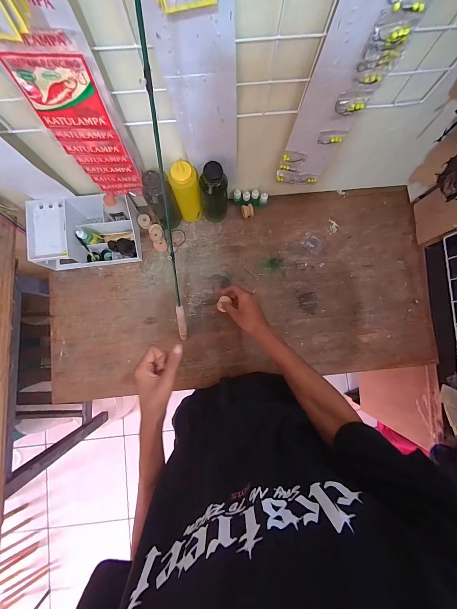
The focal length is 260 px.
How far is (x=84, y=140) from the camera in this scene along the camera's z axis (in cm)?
42.9

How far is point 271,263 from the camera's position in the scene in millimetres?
703

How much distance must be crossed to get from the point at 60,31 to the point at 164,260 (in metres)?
0.45

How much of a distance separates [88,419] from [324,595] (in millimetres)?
1007

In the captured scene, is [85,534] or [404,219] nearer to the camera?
[404,219]

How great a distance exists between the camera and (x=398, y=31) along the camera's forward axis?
0.31 m

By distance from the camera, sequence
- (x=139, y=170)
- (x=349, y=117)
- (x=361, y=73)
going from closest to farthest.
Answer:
(x=361, y=73) < (x=349, y=117) < (x=139, y=170)

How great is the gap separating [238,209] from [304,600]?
2.288 ft

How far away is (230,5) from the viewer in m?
0.29

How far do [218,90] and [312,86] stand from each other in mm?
139

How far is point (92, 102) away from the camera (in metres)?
0.36

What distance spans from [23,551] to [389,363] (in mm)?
1745

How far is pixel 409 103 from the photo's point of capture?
448 millimetres

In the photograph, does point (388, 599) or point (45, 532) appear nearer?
point (388, 599)

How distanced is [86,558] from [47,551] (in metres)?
0.18

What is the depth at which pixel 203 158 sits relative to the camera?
1.752ft

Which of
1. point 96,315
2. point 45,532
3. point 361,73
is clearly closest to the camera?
point 361,73

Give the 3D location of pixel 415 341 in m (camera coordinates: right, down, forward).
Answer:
(0.484, 0.096, 0.685)

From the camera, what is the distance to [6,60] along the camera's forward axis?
0.31m

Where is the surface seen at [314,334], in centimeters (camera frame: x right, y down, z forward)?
(22.4, 7.7, 68.6)

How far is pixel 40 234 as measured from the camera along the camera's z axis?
621mm

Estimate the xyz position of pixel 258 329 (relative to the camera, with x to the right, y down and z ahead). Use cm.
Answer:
(6.4, 5.2, 55.5)

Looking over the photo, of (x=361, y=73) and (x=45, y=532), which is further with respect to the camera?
(x=45, y=532)
